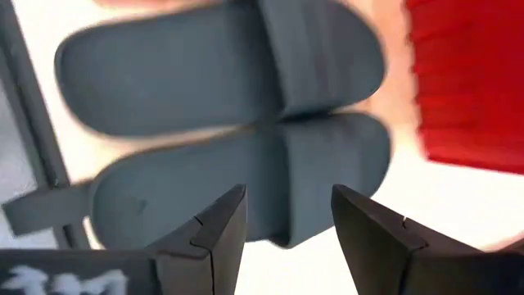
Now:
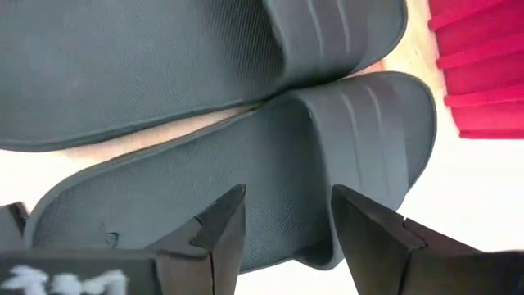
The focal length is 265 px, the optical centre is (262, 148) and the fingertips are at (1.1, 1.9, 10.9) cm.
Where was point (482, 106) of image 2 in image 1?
[446, 139]
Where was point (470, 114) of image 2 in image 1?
[437, 143]
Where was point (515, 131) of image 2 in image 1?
[472, 161]
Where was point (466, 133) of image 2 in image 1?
[432, 158]
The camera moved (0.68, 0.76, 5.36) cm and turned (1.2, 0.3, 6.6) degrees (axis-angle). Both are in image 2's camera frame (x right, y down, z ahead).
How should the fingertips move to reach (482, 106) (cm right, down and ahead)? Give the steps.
In image 1: (446, 139)
Lens distortion: small
With the camera's turn undone = (446, 139) rotated by (-1.2, -0.3, -6.6) degrees = (442, 124)
Disparity in x = 442 - 482 = -40 px
Pixels from centre = 442 - 262 = 180 px
Depth = (focal length · move right - pixels from centre · move ahead) / disparity = (265 · 0.68 - 180 · 5.36) / (-40) = (180.2 - 964.8) / (-40) = -784.6 / (-40) = 19.6 cm
Right of the camera ≈ 16.5 cm
Down from the camera ≈ -3.1 cm
Offset = (right, down, depth) - fingertips = (16.5, -3.1, 19.6) - (1.1, 1.9, 10.9) = (15.4, -5.0, 8.7) cm
Would the fingertips close on that exact spot? no
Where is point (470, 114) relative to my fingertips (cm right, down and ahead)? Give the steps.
In image 1: (437, 143)
Lens distortion: small
With the camera's turn undone = (437, 143) rotated by (-1.2, -0.3, -6.6) degrees = (433, 129)
Disparity in x = 433 - 470 = -37 px
Pixels from centre = 433 - 262 = 171 px
Depth = (focal length · move right - pixels from centre · move ahead) / disparity = (265 · 0.68 - 171 · 5.36) / (-37) = (180.2 - 916.56) / (-37) = -736.36 / (-37) = 19.9 cm
Right of the camera ≈ 15.8 cm
Down from the camera ≈ -2.6 cm
Offset = (right, down, depth) - fingertips = (15.8, -2.6, 19.9) - (1.1, 1.9, 10.9) = (14.7, -4.5, 9.0) cm
Would the fingertips close on that exact spot? no
